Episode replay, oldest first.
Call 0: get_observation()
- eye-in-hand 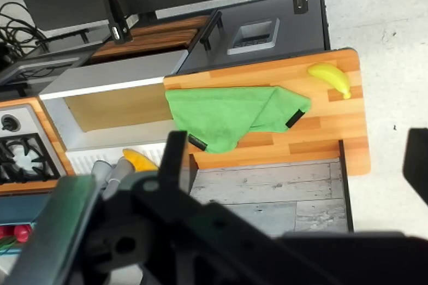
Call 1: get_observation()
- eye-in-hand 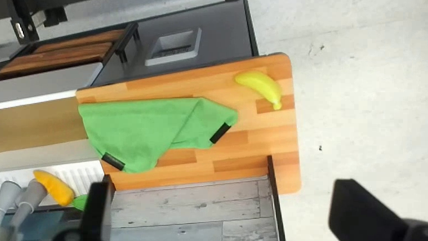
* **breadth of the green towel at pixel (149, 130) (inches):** 4.4
